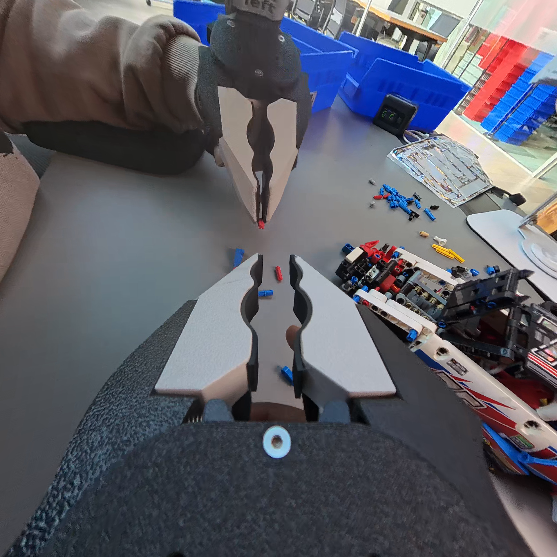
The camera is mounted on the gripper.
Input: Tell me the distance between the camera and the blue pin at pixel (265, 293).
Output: 0.208 m
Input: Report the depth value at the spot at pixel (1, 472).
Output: 0.116 m
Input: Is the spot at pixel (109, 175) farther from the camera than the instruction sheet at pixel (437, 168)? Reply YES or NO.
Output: NO
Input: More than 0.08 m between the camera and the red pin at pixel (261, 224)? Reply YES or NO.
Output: YES
